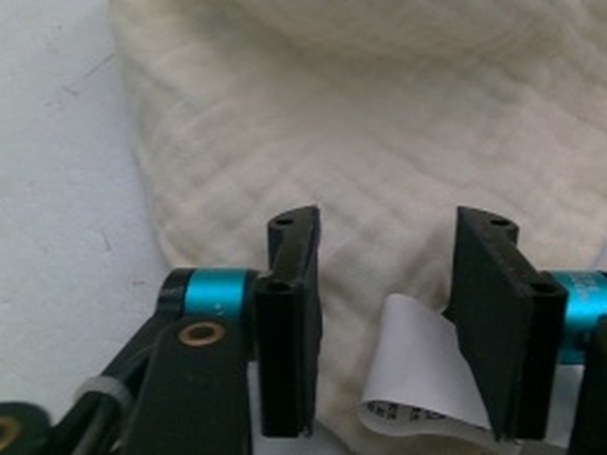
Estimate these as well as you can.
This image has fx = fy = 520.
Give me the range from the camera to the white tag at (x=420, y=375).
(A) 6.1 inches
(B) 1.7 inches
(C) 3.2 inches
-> C
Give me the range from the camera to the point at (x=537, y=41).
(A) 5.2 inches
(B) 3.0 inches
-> A
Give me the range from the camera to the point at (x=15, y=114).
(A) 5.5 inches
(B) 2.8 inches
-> A
